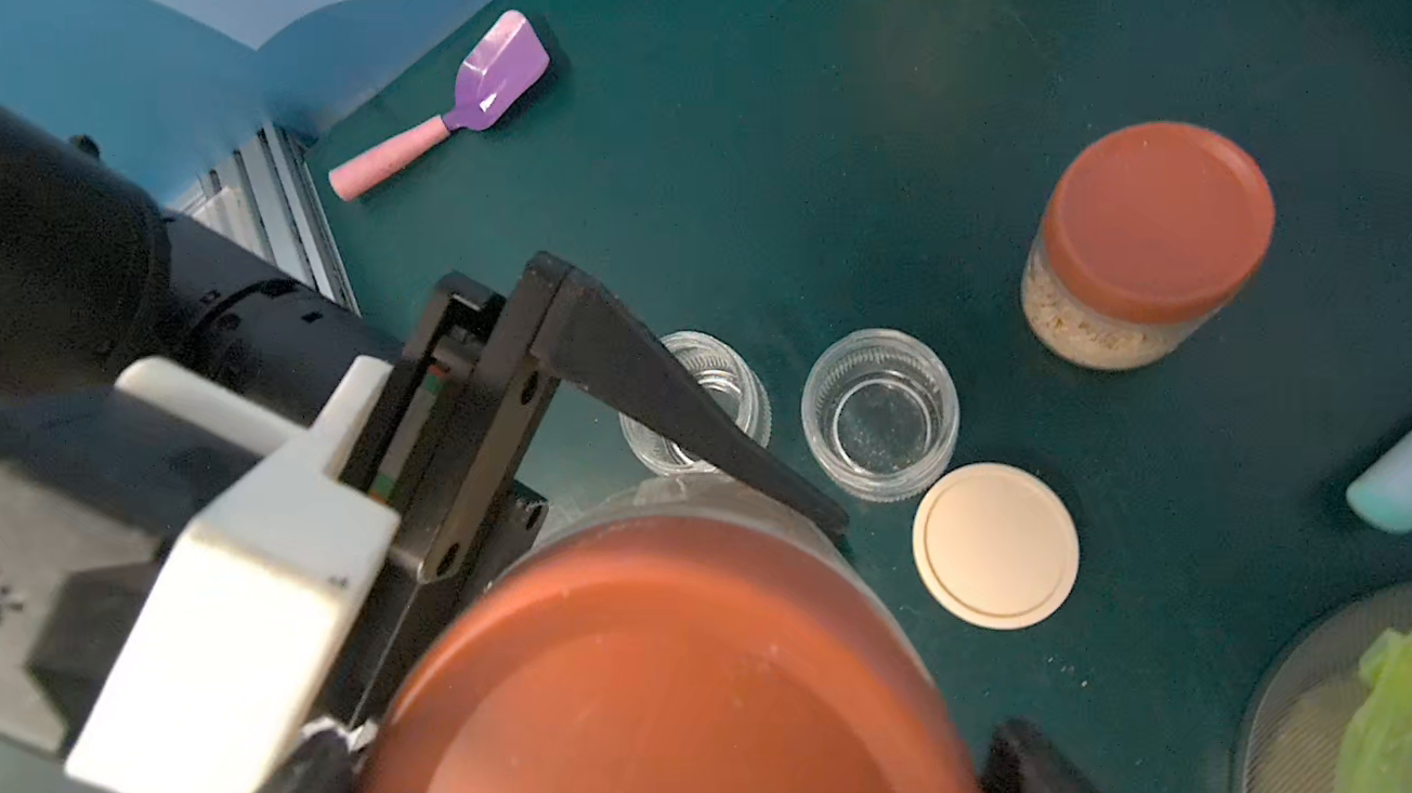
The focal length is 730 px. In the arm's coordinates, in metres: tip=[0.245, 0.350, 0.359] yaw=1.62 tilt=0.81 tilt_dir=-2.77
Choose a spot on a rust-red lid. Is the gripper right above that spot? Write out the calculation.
Rust-red lid: at (651, 741)
Going straight down, the gripper lands at: (650, 774)
Gap right in the image ~ 0.007 m
Gap up in the image ~ 0.007 m
Image right, in the arm's axes = (cos(yaw), sin(yaw)) = (cos(1.62), sin(1.62)) = (-0.049, 0.999)
Image up, in the arm's axes = (-sin(yaw), cos(yaw)) = (-0.999, -0.049)
Move = gap right * image right + gap up * image up = 0.007 * (-0.049, 0.999) + 0.007 * (-0.999, -0.049) = (-0.007, 0.007) m
Target = tip + move = (0.245, 0.350) + (-0.007, 0.007) = (0.238, 0.357) m
Length of the move = sqrt((-0.007)**2 + 0.007**2) = 0.010 m
Lined up (within 0.02 m)? 0.010 < 0.02, so yes
